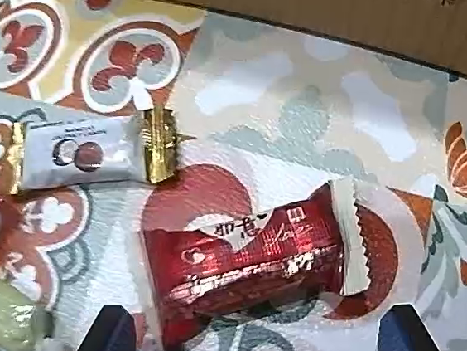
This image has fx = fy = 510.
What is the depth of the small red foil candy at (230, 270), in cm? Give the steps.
Actual size ≈ 5.5 cm
Endpoints: (155, 291), (360, 235)
Size in the image = sqrt((360 - 155)^2 + (291 - 235)^2) = 213 px
Depth = focal length * actual size / size in the image = 510 * 5.5 / 213 = 13.2 cm
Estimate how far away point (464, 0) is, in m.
0.132
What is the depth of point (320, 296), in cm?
13.9
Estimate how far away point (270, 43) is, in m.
0.174
